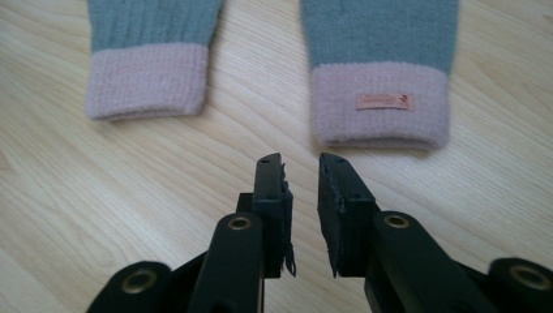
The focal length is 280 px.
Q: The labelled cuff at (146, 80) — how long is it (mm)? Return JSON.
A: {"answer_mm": 79}
